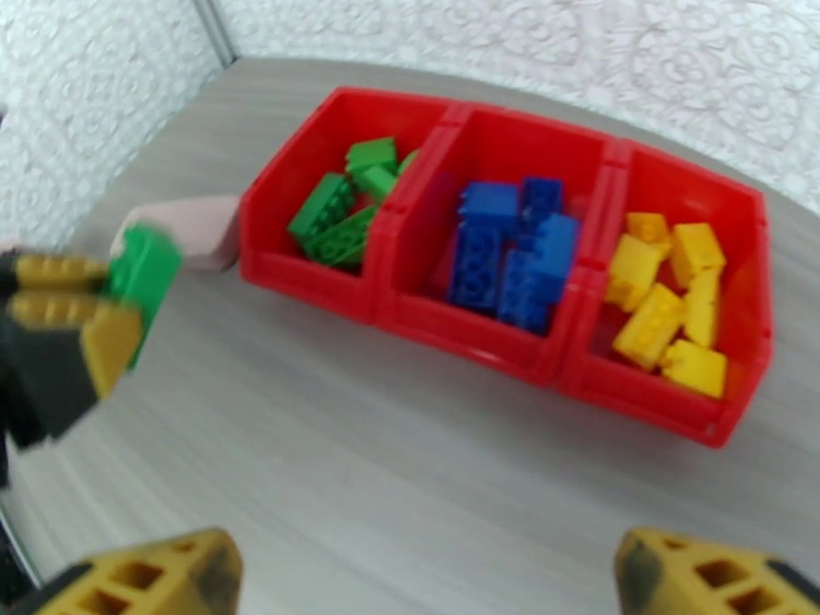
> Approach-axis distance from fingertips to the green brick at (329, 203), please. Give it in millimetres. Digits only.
301
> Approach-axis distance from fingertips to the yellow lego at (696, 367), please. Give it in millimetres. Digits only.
155
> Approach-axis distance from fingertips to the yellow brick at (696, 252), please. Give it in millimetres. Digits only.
224
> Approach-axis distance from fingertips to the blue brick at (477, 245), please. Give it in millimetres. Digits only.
259
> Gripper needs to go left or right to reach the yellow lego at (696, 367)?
right
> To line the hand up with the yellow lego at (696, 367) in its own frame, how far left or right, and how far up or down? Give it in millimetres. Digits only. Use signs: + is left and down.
[-162, 48]
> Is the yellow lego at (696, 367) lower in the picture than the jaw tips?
no
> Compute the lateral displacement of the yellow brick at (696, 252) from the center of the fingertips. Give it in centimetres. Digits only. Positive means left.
-18.9
